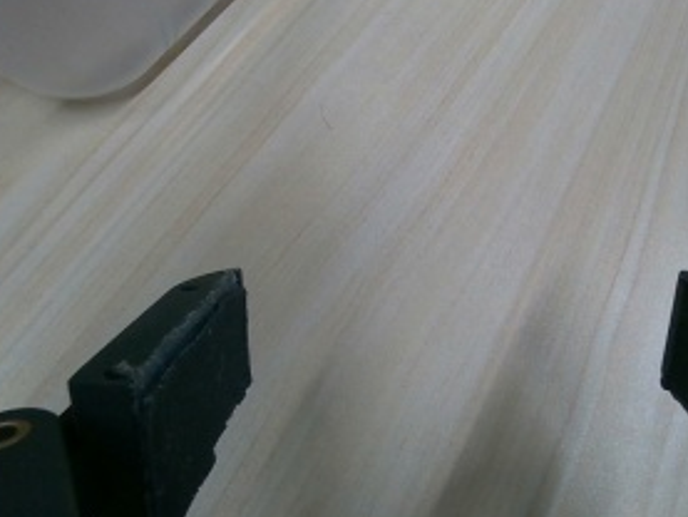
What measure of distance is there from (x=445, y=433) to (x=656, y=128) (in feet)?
0.387

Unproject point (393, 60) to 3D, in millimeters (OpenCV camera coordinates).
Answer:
(16, -64, 174)

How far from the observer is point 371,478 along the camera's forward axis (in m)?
0.120

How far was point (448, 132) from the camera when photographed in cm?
16.1

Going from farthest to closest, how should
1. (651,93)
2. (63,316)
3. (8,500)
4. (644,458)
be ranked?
(651,93) > (63,316) > (644,458) > (8,500)

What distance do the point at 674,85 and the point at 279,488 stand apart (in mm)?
172

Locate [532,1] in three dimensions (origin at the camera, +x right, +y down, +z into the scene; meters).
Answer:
(0.067, -0.092, 0.186)

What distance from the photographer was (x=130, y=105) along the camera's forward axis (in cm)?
16.7

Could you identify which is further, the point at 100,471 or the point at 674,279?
the point at 674,279

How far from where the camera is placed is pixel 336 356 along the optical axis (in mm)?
132

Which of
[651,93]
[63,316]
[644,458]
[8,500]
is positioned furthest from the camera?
[651,93]

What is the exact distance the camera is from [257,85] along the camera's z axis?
17.0cm

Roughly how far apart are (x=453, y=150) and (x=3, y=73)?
0.436ft

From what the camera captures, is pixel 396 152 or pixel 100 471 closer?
pixel 100 471

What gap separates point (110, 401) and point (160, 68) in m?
0.134

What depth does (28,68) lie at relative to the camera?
17.1 cm

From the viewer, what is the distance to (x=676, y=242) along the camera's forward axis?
0.469 ft

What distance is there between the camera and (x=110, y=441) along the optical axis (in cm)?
6.7

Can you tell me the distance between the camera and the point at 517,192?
0.151 metres

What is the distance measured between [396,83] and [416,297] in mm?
72

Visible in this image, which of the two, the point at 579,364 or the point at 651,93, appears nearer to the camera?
the point at 579,364

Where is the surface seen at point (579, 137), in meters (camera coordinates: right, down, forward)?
(0.073, -0.037, 0.160)

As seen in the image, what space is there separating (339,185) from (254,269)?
34 millimetres
